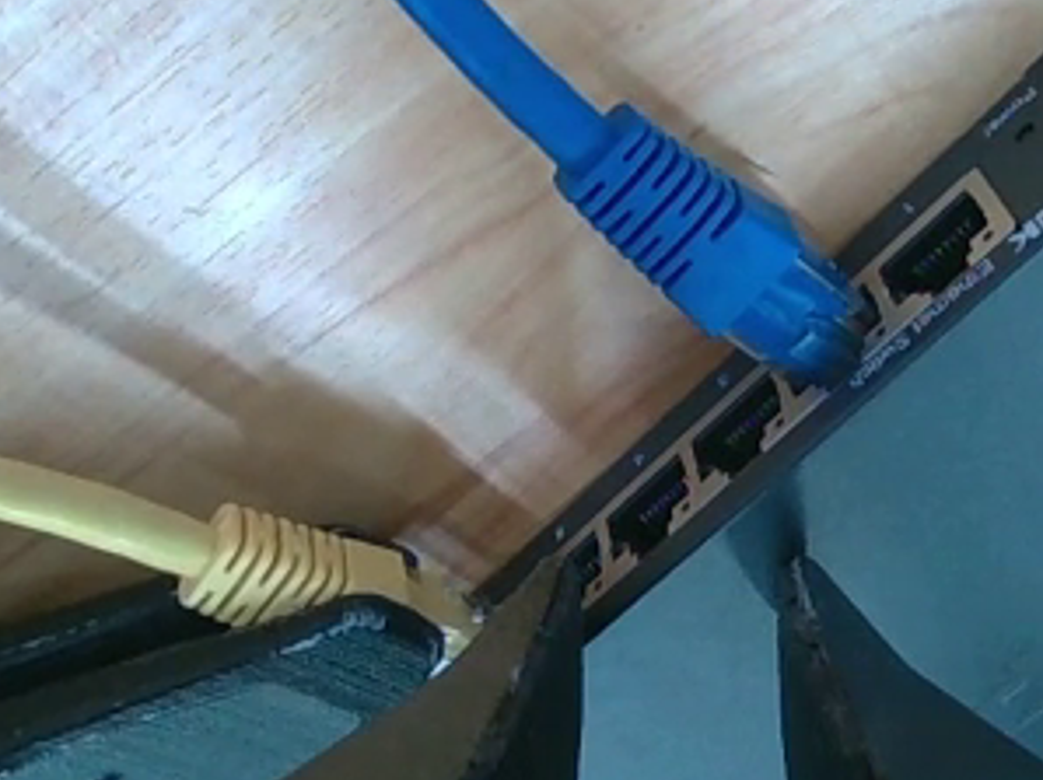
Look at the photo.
Which has the larger distance to the camera, the port near (726, 445) or the plug near (701, 236)?
Answer: The port.
Tell me how wide the plug near (701, 236) is. Report lengths in inches.
Answer: About 0.5 in.
Give an estimate of the overall length of the plug near (701, 236). Report lengths in inches.
Answer: About 1.4 in.
What distance is there between the plug near (701, 236) and the port near (726, 445)? Report lengths in inches.
Answer: About 1.2 in.
